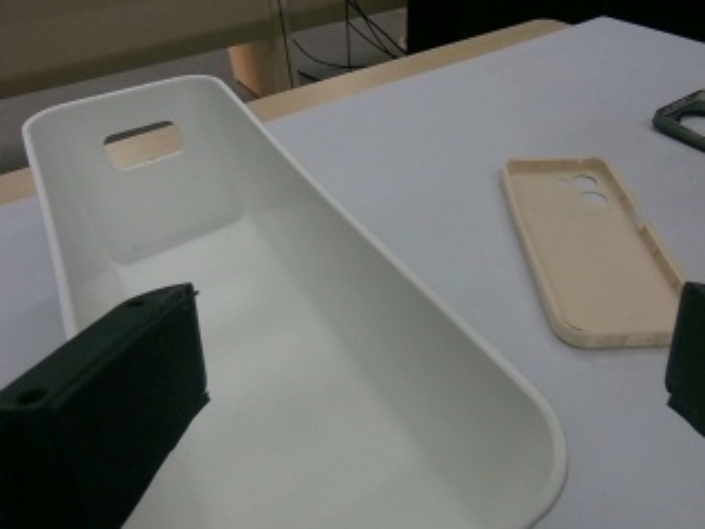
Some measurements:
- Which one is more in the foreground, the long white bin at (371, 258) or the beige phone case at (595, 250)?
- The long white bin is closer to the camera.
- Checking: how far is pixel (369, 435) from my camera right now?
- That's 21.0 cm.
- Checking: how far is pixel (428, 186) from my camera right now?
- Approximately 35.0 cm.
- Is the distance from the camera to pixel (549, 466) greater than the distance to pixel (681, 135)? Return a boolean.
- false
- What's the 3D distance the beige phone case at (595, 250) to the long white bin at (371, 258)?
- Roughly 18.4 cm in a straight line.
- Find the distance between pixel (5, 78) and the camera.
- Around 137.0 cm.
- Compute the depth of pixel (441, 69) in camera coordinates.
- That's 51.1 cm.
